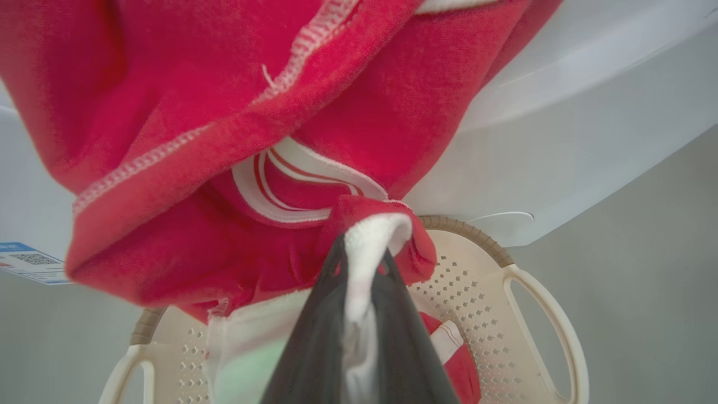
Question: Could you figure out which of pixel 624,173 and pixel 533,100 is farther away?
Answer: Pixel 624,173.

Question: What's the camera's distance to pixel 190,339? Use inches.
Answer: 8.4 inches.

Question: Camera distance of pixel 485,100? Use inches.
Answer: 6.2 inches.

Question: Say the depth of pixel 515,84. Use inches.
Answer: 5.9 inches.

Question: Camera-to-pixel 575,375 range? Use inches.
Answer: 6.8 inches.

